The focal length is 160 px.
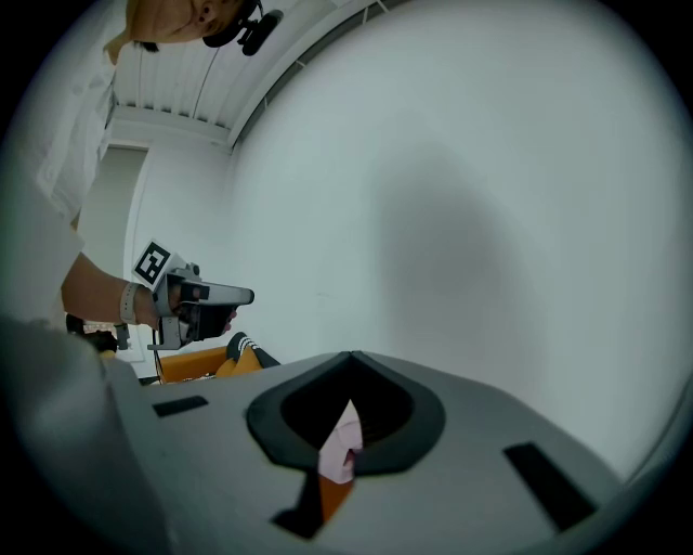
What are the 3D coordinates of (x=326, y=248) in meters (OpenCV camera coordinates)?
(-0.071, -0.080, 0.506)

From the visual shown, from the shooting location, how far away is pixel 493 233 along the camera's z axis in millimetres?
235

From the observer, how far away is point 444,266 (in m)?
0.29

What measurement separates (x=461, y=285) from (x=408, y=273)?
0.11m

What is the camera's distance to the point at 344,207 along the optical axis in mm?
461

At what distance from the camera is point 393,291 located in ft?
1.19

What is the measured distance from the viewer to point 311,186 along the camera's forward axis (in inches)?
22.28

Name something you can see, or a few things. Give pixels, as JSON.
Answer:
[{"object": "cloth", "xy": [344, 440]}]

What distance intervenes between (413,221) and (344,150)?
0.36 m

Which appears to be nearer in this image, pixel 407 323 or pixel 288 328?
pixel 407 323

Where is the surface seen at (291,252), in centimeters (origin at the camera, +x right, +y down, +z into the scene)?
(-22.9, -8.8, 62.9)

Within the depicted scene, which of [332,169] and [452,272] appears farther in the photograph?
[332,169]

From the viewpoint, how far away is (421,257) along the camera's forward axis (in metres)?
0.32

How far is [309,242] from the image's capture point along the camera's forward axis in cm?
56.2

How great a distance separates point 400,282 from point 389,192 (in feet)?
0.72

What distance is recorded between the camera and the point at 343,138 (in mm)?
468

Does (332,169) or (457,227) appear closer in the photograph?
(457,227)

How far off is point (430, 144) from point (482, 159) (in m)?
0.12
